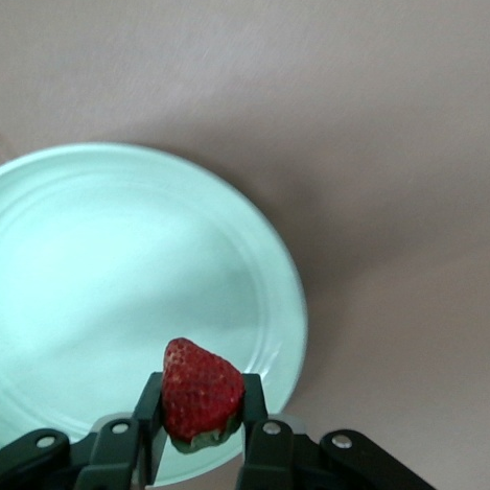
Input: I'm about to grab the strawberry. How wide is it, in inches? Number only.
Output: 1.1
Input: the plate or the strawberry nearer to camera
Output: strawberry
Input: Estimate the real-world distance between the plate seen at (x=49, y=293) and the strawberry seen at (x=201, y=391). In inches, please. Number only.
Output: 5.0
